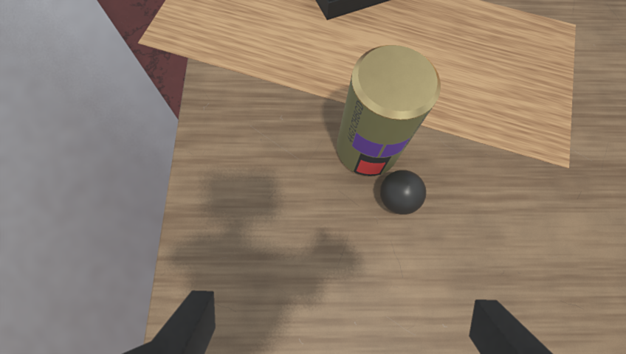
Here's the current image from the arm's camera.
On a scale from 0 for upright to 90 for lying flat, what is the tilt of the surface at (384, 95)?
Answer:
90°.
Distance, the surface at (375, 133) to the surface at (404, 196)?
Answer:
7.1 cm.
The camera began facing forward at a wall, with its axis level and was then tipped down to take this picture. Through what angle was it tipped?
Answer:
69°.
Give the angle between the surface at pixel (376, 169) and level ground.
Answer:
90°.
